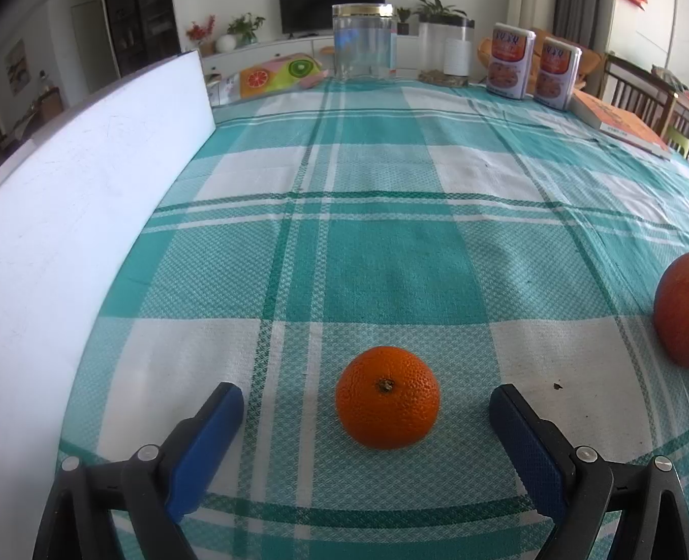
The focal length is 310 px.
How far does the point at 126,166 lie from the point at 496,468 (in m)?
0.26

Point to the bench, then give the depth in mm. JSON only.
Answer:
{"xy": [393, 228], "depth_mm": 171}

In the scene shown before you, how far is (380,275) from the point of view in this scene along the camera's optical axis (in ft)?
0.49

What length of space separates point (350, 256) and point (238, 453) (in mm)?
106

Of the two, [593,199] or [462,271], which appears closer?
[462,271]

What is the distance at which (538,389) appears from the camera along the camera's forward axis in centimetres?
10.4

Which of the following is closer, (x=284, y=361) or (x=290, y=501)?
(x=290, y=501)

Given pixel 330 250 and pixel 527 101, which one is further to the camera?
pixel 527 101

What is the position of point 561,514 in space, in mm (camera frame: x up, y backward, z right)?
(-54, -44, 50)

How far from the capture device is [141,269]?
0.17 m

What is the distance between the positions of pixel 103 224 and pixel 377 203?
17.3 cm

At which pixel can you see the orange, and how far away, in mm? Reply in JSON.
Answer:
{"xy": [388, 404], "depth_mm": 86}

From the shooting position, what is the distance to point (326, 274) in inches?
5.95

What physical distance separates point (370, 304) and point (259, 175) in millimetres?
142

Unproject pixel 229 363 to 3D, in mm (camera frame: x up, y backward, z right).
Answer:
(-34, -122, -48)

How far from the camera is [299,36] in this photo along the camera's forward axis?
82.04 inches

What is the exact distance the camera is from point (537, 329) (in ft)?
0.40

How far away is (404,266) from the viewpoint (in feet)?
0.50

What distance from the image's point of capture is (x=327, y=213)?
184mm
